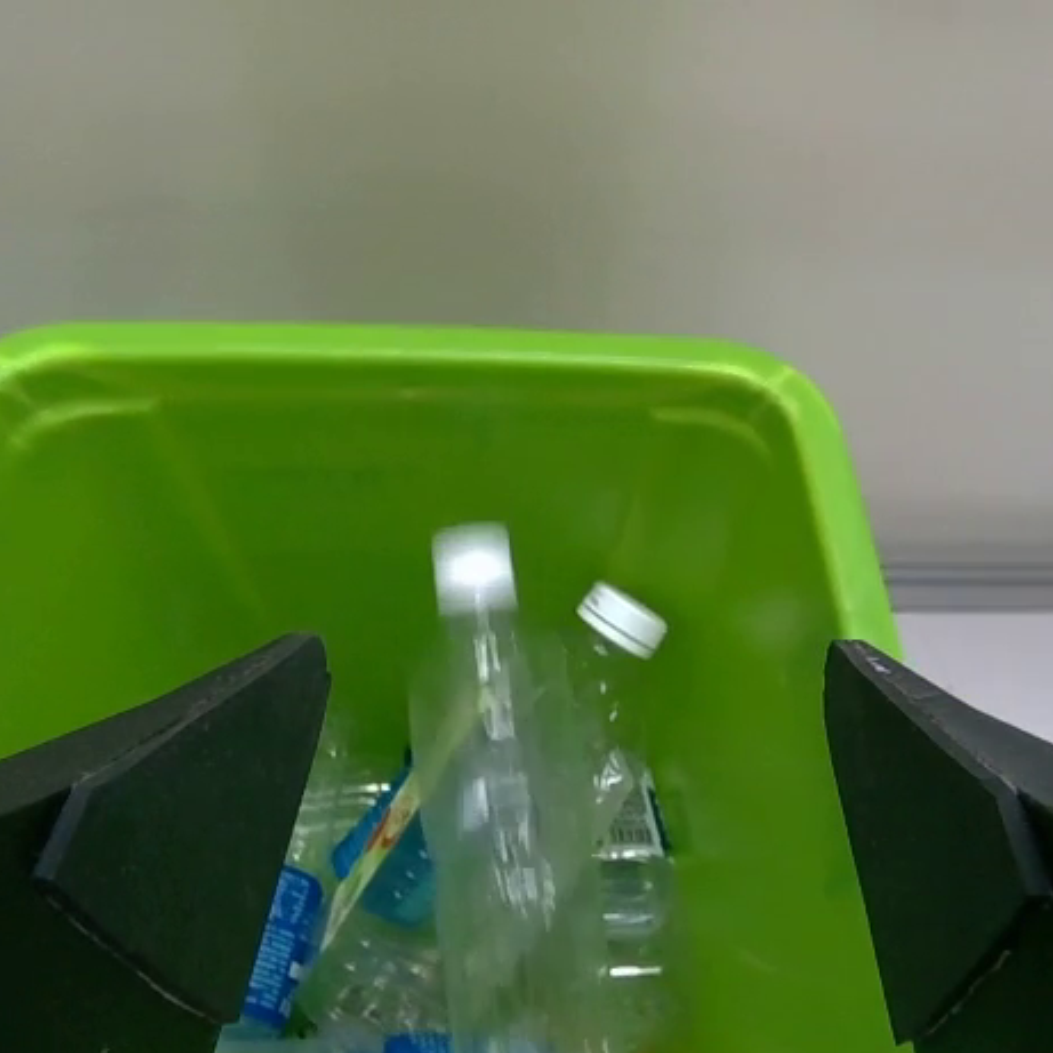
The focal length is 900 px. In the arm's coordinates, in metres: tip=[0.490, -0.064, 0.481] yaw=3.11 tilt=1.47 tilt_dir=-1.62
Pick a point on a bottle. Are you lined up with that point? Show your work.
Bottle: pixel (505, 759)
Going straight down, the gripper lands at: (500, 952)
Gap right in the image ≈ -0.004 m
Gap up in the image ≈ 0.072 m
Image right, in the arm's axes = (cos(yaw), sin(yaw)) = (cos(3.11), sin(3.11)) = (-1.000, 0.032)
Image up, in the arm's axes = (-sin(yaw), cos(yaw)) = (-0.032, -1.000)
Move = gap right × image right + gap up × image up = -0.004 × (-1.000, 0.032) + 0.072 × (-0.032, -1.000) = (0.002, -0.072) m
Target = tip + move = (0.490, -0.064) + (0.002, -0.072) = (0.492, -0.136) m
Distance to move = √(0.002² + (-0.072)²) = 0.072 m
Lined up (within 0.02 m)? 0.072 ≥ 0.02, so no
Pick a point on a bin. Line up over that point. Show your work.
Bin: pixel (129, 503)
Going straight down, the gripper lands at: (500, 952)
Gap right in the image ≈ -0.156 m
Gap up in the image ≈ 0.135 m
Image right, in the arm's axes = (cos(yaw), sin(yaw)) = (cos(3.11), sin(3.11)) = (-1.000, 0.032)
Image up, in the arm's axes = (-sin(yaw), cos(yaw)) = (-0.032, -1.000)
Move = gap right × image right + gap up × image up = -0.156 × (-1.000, 0.032) + 0.135 × (-0.032, -1.000) = (0.152, -0.140) m
Target = tip + move = (0.490, -0.064) + (0.152, -0.140) = (0.642, -0.204) m
Distance to move = √(0.152² + (-0.140)²) = 0.207 m
Lined up before the move (within 0.02 m)? 0.207 ≥ 0.02, so no
